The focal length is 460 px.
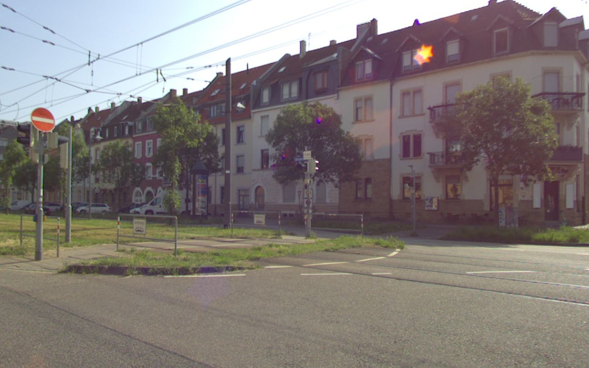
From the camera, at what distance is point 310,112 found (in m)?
35.0

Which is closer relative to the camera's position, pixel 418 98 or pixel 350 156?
pixel 350 156

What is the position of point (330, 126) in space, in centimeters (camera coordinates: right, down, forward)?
(238, -374, 3134)

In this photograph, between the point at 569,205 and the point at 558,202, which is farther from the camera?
the point at 558,202

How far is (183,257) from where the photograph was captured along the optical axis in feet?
33.3

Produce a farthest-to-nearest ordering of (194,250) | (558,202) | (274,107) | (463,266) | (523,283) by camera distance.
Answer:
1. (274,107)
2. (558,202)
3. (194,250)
4. (463,266)
5. (523,283)

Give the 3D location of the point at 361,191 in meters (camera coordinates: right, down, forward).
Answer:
(5.71, 0.68, 40.97)

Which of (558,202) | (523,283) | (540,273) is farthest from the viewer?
(558,202)

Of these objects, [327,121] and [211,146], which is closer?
[327,121]

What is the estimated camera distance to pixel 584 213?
1404 inches

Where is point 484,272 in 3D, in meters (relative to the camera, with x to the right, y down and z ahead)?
(3.56, 1.63, 9.11)

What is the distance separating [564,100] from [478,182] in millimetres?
7473

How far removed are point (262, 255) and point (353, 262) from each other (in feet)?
7.14

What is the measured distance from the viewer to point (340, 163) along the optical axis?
32.5 metres

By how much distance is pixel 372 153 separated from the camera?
40.5m

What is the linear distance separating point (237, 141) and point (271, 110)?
5861mm

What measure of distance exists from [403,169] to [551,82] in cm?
1149

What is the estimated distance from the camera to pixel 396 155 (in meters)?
39.3

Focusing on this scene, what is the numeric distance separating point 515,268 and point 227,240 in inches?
350

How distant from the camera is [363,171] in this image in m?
41.0

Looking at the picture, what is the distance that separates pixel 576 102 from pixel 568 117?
1.09 metres

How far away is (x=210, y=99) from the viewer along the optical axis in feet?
186

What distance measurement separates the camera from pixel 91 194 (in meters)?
71.6
